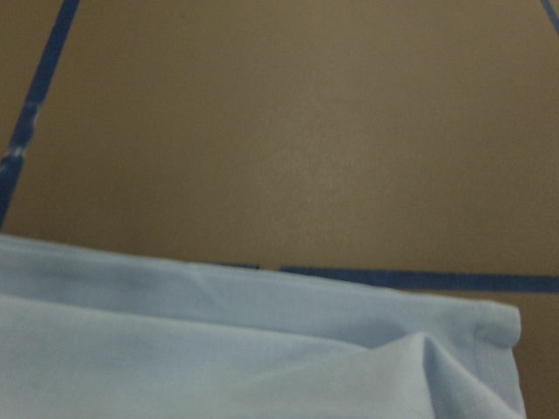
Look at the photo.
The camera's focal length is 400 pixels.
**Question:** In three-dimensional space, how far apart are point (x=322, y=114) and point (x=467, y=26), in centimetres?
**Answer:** 18.1 cm

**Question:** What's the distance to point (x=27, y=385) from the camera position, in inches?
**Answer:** It's about 6.1 in away.

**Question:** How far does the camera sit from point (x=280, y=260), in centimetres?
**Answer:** Its depth is about 20.2 cm.

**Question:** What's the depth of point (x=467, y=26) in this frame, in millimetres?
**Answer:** Its depth is about 340 mm.

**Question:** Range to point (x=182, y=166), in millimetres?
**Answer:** Point (x=182, y=166) sits about 220 mm away.

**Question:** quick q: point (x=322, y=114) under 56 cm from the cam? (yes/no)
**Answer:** yes

